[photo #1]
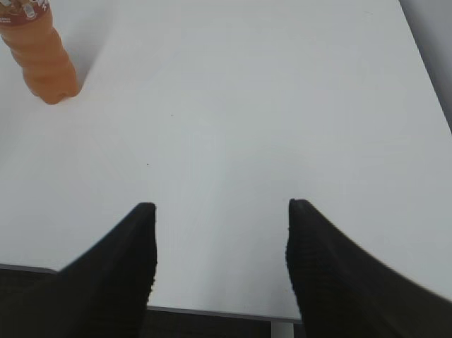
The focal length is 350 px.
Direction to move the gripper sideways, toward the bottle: left.
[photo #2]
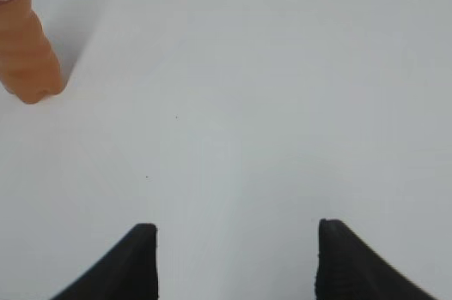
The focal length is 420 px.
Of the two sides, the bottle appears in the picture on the left.
